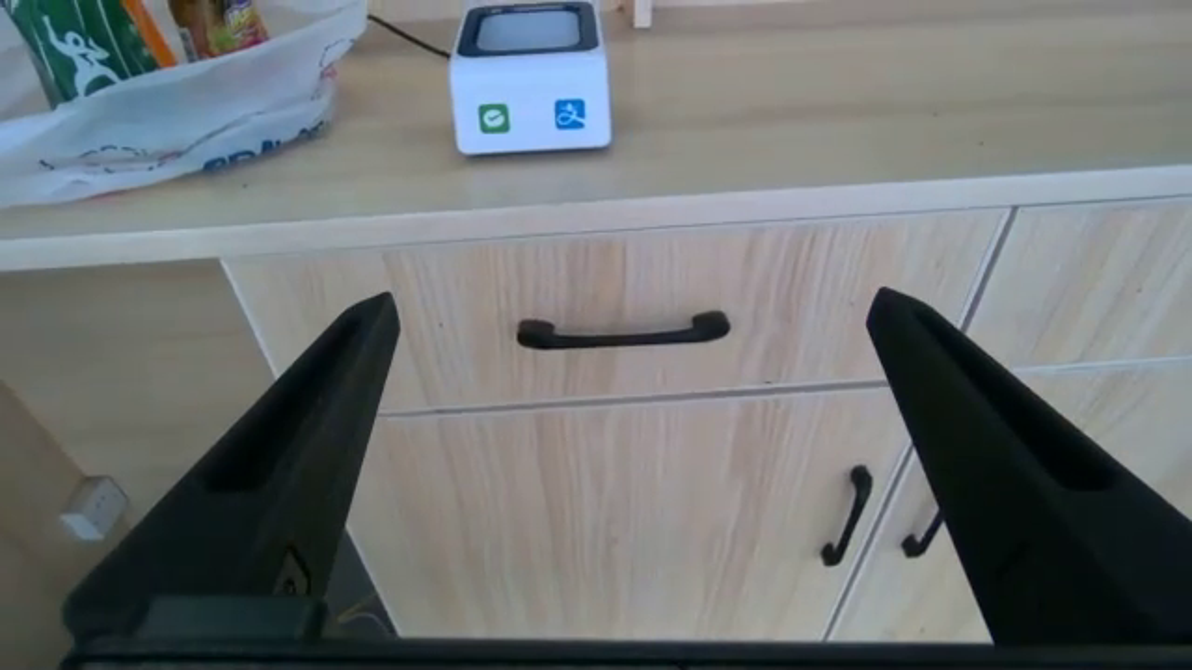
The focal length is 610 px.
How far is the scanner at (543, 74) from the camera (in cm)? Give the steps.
Physical size ≈ 9.2 cm
Endpoints: (449, 79), (607, 72)
Size in pixels = √((607 - 449)² + (79 - 72)²) = 158 px
Distance = focal length · physical size / size in pixels = 610 · 9.2 / 158 = 35.5 cm
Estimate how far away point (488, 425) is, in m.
0.442
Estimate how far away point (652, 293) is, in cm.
37.7
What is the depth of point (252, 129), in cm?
38.5
